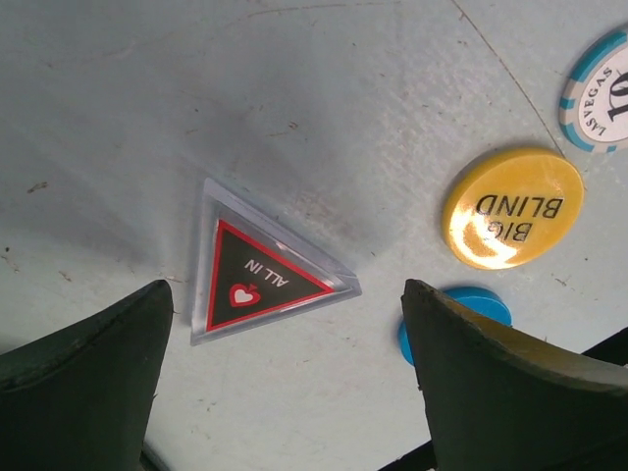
Q1. How much deeper does pixel (481, 29) sit in the image than pixel (610, 445) (cm)?
A1. around 6.4 cm

Q2. How much deeper does pixel (462, 298) sit in the image than pixel (202, 142) (cm)?
A2. around 5.0 cm

Q3. distance camera pixel (355, 42)
[cm]
A3. around 11.9 cm

Q4. how far away is pixel (484, 125) from the camera in this shot
[cm]
A4. around 13.9 cm

Q5. distance from camera to pixel (3, 208) (cm)?
A5. around 13.3 cm

Q6. Now find how far pixel (355, 42) is from pixel (481, 29). [cm]
A6. around 3.6 cm

